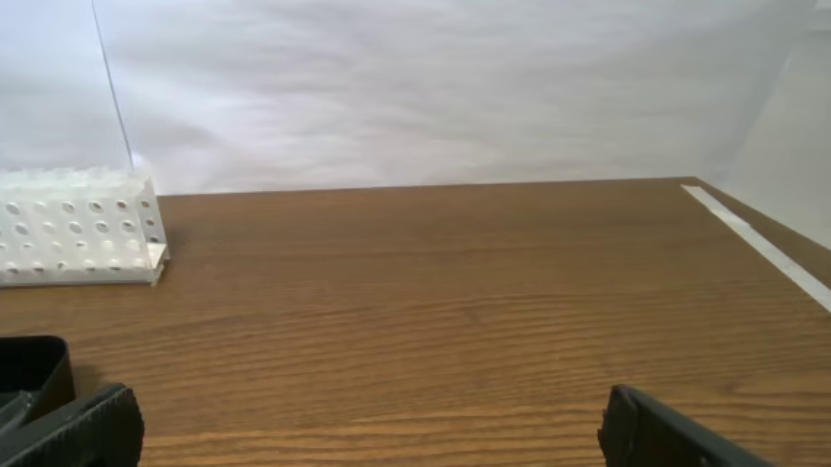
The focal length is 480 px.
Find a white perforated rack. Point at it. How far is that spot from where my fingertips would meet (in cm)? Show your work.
Where the fingertips would meet: at (374, 408), depth ≈ 9.8 cm
White perforated rack: at (29, 226), depth ≈ 41.4 cm
Ahead = object depth - fingertip depth = 41.4 - 9.8 = 31.6 cm
Right of the fingertips ≈ -30.1 cm
Down from the fingertips ≈ -6.5 cm
Distance = sqrt(ahead^2 + right^2 + down^2) = sqrt(31.6^2 + (-30.1)^2 + (-6.5)^2) = 44.1 cm
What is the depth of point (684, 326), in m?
0.406
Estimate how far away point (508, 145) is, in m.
0.636
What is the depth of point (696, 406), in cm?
33.2
